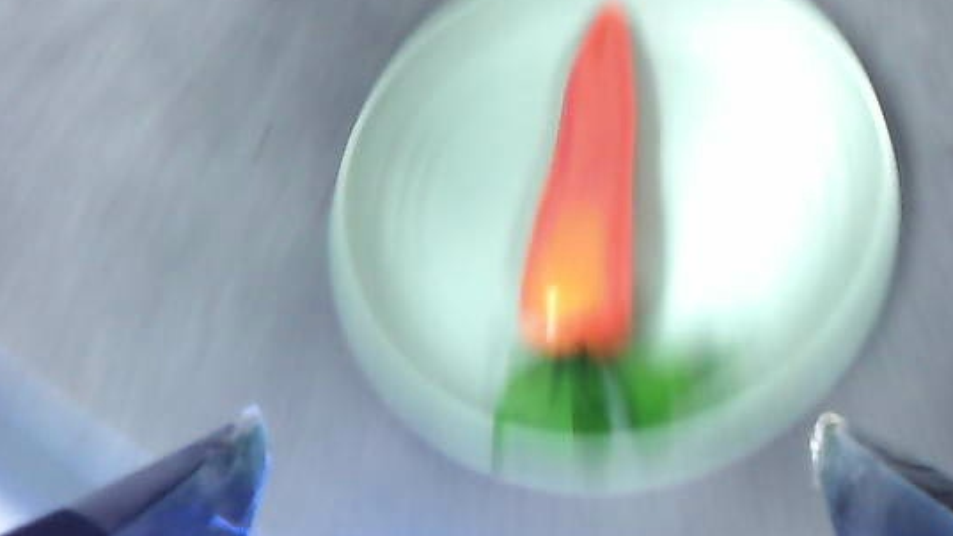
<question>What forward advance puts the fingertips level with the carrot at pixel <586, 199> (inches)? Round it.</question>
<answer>6 inches</answer>
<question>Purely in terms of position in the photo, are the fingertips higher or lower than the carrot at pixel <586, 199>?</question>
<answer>lower</answer>
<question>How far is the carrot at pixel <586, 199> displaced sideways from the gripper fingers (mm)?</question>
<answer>14 millimeters to the right</answer>
